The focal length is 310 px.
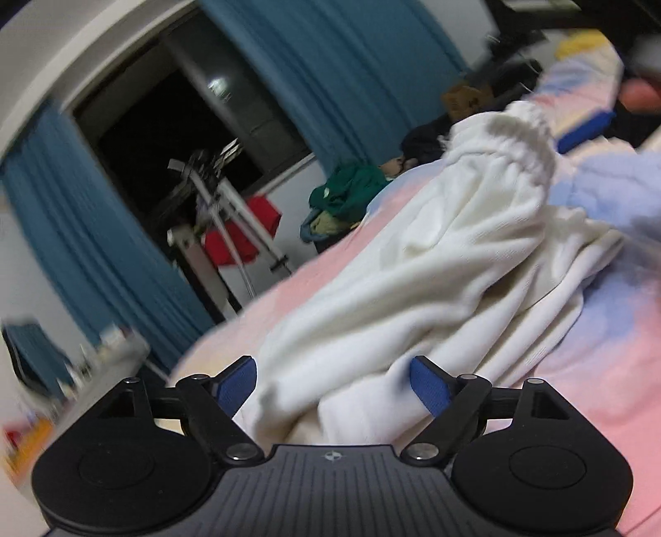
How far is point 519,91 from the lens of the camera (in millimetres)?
1077

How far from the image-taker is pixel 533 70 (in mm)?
1198

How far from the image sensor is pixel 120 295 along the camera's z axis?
1.677 meters

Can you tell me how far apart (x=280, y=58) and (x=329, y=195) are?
99.0 cm

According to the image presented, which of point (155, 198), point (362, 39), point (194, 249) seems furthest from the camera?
point (155, 198)

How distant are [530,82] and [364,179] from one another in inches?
42.42

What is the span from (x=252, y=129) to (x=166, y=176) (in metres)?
0.687

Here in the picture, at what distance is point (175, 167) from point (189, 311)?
97.3 centimetres

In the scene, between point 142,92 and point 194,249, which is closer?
point 194,249

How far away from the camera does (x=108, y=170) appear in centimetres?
168.7

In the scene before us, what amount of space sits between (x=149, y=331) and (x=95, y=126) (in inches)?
62.65

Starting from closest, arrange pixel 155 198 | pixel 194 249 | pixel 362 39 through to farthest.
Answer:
pixel 194 249
pixel 362 39
pixel 155 198

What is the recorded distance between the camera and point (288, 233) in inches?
74.40

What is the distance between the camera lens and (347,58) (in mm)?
1628

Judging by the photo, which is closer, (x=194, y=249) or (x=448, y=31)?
(x=194, y=249)

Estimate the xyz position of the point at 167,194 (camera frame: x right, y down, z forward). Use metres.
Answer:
(-1.154, -0.646, 1.906)

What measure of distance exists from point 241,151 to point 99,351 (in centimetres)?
157.0

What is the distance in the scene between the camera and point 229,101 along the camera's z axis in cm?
173.2

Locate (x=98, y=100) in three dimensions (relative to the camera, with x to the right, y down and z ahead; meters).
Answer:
(-1.755, -1.389, 1.510)

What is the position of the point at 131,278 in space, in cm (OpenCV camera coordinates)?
(-127.0, -5.0, 167.6)

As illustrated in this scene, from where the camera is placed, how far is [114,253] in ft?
5.296

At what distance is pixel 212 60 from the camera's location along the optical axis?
1.601 metres
